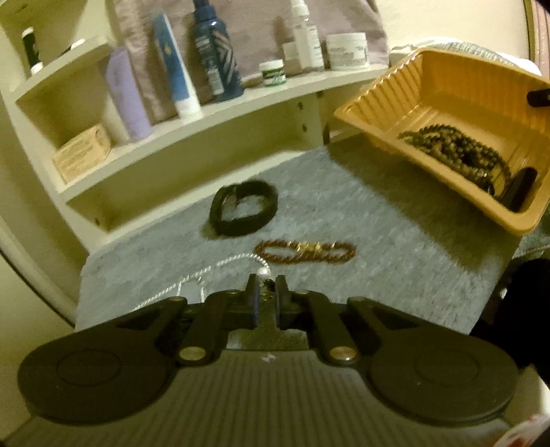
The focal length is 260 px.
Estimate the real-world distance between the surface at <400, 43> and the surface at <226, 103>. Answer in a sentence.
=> My estimate is 47.3 centimetres.
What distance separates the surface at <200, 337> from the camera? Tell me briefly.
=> Roughly 6.7 centimetres.
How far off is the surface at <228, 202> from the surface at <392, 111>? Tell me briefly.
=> Close to 26.1 centimetres.
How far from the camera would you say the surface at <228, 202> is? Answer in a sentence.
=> The surface at <228, 202> sits about 24.0 centimetres away.
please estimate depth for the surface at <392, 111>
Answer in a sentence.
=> The depth is 31.0 centimetres.
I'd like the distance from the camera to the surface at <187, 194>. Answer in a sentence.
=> I'd estimate 33.9 centimetres.
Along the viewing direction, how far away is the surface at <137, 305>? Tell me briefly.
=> About 19.3 centimetres.
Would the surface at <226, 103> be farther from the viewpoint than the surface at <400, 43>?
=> nope
